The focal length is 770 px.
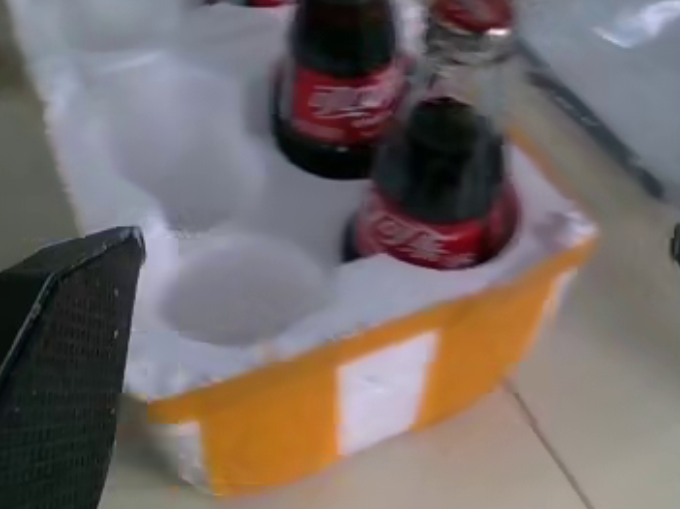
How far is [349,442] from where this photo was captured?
0.313m

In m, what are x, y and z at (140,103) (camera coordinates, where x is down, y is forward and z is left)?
(-0.067, 0.331, 0.088)

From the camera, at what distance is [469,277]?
0.905 feet

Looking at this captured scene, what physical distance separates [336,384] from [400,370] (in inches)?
1.09

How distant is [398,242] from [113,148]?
0.430 ft

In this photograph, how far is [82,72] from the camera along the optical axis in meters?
0.336

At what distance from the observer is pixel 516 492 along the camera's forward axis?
327 millimetres

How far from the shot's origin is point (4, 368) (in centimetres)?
6.4

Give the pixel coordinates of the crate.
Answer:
[262, 326]

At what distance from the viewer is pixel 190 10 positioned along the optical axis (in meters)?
0.393

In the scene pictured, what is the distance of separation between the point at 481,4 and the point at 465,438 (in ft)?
0.630

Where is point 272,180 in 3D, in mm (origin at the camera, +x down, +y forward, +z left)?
(-33, 336, 30)

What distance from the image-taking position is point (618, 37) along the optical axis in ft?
1.661

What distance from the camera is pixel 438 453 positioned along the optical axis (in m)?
0.335

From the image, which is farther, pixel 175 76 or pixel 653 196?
pixel 653 196

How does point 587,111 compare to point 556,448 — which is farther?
point 587,111

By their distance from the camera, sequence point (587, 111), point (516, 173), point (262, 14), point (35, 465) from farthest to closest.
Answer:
point (587, 111) > point (262, 14) > point (516, 173) > point (35, 465)

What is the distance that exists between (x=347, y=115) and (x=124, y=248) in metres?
0.234
